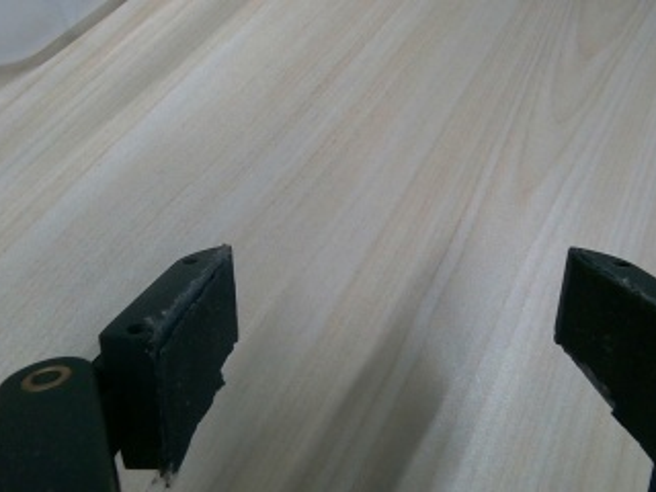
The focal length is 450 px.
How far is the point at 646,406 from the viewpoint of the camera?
0.069 m

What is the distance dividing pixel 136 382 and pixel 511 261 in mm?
121

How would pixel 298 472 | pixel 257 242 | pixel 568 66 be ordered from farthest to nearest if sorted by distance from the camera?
pixel 568 66 > pixel 257 242 > pixel 298 472

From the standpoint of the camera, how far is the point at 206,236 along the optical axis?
13.4cm

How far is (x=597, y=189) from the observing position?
162 millimetres

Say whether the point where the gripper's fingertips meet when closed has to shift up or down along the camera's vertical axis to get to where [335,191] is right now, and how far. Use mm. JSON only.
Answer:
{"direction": "up", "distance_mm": 25}

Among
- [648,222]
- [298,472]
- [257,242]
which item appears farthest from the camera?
[648,222]

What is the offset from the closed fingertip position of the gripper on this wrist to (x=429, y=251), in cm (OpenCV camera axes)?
(1.5, -0.6, 3.0)

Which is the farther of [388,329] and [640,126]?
[640,126]

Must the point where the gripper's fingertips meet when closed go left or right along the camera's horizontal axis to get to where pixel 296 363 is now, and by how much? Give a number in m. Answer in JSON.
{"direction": "left", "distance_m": 0.026}

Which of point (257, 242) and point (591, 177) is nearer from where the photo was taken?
point (257, 242)

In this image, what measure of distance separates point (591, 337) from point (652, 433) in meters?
0.019

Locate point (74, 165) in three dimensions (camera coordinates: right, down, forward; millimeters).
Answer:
(-74, -24, 136)

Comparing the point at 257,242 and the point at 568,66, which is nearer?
the point at 257,242

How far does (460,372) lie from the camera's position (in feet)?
0.426

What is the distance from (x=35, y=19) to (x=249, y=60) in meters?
0.063

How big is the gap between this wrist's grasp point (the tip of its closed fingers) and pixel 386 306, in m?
0.024

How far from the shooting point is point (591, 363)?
82 mm

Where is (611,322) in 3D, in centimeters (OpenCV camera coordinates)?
(5.2, 1.4, 7.7)

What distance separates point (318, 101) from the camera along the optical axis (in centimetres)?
15.7

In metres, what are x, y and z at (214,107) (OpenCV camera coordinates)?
(-0.037, -0.046, 0.150)

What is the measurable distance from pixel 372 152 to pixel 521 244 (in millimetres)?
60

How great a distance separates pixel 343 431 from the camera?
12.0 cm

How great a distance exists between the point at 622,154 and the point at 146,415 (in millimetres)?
188

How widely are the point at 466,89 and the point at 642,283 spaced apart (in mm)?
117

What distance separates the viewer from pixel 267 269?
133 millimetres

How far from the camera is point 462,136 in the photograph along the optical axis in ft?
0.528
